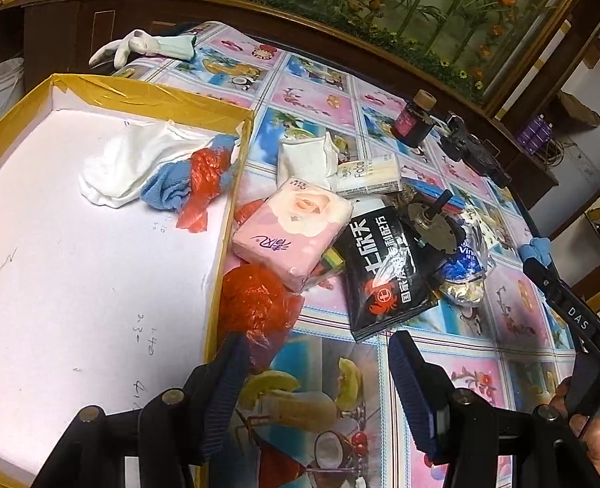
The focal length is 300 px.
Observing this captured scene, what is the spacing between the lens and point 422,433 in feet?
0.220

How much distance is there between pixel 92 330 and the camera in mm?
139

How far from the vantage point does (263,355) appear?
15.2 centimetres

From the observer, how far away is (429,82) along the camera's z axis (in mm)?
1117

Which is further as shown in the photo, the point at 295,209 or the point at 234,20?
the point at 234,20

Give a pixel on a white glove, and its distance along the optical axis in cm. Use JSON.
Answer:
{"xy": [140, 46], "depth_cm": 31.1}

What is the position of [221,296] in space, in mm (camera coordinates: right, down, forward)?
(-44, 28, 163)

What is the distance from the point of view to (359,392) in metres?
0.180

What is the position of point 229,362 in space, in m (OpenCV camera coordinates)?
(-0.024, 0.039, 0.094)

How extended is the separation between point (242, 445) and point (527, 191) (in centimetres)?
178.5

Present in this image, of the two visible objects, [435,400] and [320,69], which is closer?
[435,400]

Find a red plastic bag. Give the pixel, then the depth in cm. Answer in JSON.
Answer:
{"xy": [202, 181], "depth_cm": 20.3}

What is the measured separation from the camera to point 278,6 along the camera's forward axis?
98.2 cm

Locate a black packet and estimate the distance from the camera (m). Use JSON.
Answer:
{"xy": [385, 270], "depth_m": 0.209}

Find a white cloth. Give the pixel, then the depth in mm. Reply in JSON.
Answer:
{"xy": [131, 166], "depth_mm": 188}

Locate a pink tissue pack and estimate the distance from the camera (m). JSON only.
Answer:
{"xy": [291, 227], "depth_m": 0.194}

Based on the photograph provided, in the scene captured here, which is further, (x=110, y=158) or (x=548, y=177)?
(x=548, y=177)

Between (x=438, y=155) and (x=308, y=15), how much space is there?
987 millimetres

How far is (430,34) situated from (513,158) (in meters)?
0.723

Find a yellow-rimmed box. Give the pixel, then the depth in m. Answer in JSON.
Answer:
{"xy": [230, 230], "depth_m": 0.185}

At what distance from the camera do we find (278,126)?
34.1cm

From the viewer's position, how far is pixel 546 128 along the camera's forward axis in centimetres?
105.6

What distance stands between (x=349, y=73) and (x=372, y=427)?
0.660m
